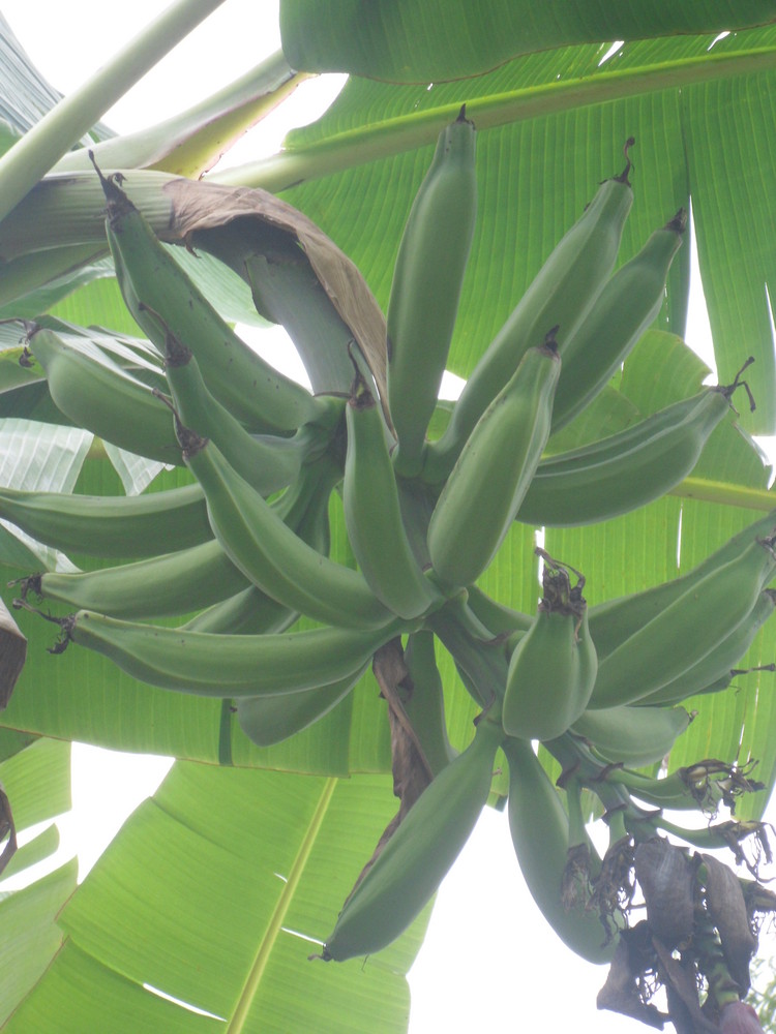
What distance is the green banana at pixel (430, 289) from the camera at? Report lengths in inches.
Close to 30.5 in.

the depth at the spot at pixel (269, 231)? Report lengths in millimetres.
It's roughly 869 mm from the lens.

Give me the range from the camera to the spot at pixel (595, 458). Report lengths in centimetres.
80.8 cm from the camera.

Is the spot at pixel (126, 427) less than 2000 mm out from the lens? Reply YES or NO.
YES.

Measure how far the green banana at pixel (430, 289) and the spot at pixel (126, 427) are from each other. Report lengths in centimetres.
The distance is about 19.7 cm.

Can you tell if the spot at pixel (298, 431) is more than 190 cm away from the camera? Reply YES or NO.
NO.

